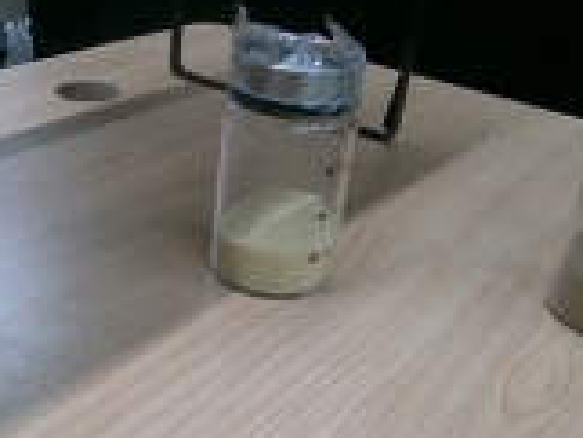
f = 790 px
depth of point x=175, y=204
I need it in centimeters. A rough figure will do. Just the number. 50
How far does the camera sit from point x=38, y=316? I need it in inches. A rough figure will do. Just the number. 14
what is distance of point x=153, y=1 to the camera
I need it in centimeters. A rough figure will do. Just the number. 156
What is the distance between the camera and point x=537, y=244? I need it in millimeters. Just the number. 511
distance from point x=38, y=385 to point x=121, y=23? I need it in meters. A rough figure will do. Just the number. 1.42
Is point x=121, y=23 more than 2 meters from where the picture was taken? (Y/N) N
